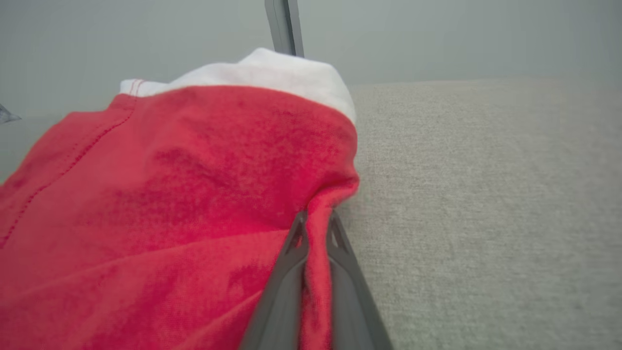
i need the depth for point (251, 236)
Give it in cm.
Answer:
9.3 centimetres.
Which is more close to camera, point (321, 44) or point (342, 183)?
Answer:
Point (342, 183).
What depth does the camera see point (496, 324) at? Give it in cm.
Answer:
8.8 centimetres.
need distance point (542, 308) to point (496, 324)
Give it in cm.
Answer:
2.1 centimetres.
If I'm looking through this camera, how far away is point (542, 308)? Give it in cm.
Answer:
9.0 centimetres.
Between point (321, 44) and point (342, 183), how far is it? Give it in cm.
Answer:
52.0 centimetres.
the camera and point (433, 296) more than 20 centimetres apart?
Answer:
No.
